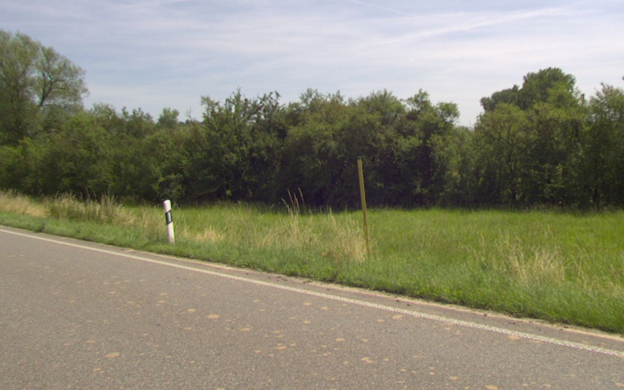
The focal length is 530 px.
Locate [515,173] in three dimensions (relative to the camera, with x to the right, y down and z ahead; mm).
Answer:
(9846, -997, 24897)

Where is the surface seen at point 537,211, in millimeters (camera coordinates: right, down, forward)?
(10180, 715, 23119)

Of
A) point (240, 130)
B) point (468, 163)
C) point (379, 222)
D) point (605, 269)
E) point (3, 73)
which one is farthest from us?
point (3, 73)

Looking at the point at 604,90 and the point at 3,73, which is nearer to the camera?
the point at 604,90

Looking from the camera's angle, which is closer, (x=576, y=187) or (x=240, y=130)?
(x=576, y=187)

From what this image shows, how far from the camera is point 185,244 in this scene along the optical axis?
1072 centimetres

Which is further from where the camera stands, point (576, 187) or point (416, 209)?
point (416, 209)

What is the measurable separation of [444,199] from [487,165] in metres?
2.82

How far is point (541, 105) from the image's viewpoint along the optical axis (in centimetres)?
2532

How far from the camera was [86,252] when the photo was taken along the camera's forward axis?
10934mm

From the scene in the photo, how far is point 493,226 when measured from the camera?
18567 millimetres

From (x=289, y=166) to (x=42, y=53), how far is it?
128ft

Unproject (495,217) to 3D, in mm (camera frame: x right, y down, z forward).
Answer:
(7846, 952, 22046)

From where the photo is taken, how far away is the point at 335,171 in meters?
25.5

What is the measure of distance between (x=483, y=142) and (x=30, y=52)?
53.9 meters

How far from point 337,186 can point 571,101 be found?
40.2 feet

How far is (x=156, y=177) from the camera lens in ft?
112

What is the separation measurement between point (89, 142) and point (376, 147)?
73.1ft

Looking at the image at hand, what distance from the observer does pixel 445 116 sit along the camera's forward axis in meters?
27.1

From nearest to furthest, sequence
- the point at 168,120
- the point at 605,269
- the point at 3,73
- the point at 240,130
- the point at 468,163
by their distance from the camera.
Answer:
the point at 605,269
the point at 468,163
the point at 240,130
the point at 168,120
the point at 3,73

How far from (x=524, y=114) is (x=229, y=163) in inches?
639

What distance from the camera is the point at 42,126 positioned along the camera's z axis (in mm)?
55961

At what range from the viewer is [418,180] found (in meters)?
26.6
